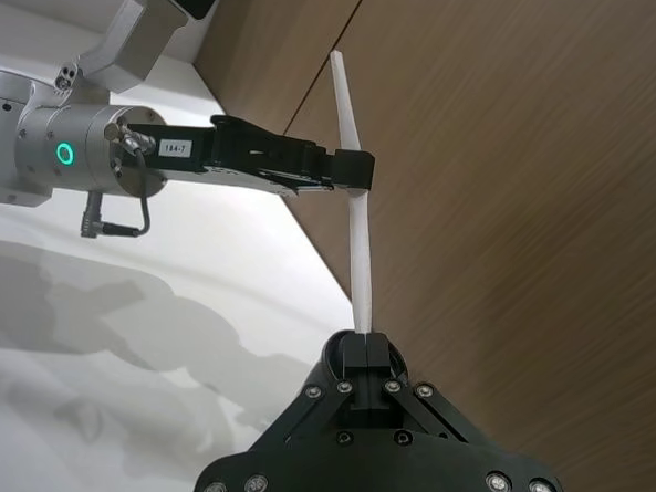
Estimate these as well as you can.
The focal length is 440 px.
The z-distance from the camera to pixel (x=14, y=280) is 0.397 meters.
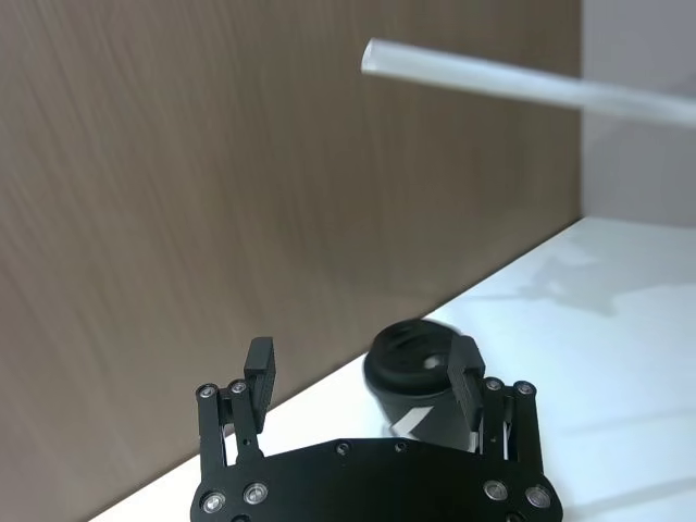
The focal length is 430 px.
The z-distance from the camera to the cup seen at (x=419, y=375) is 0.301 meters.
